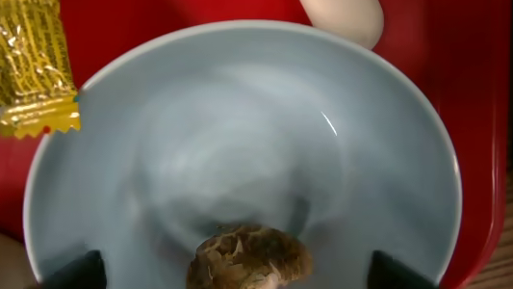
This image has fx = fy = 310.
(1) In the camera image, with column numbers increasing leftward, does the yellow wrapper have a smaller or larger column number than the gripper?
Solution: Larger
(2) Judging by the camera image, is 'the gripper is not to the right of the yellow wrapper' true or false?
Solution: False
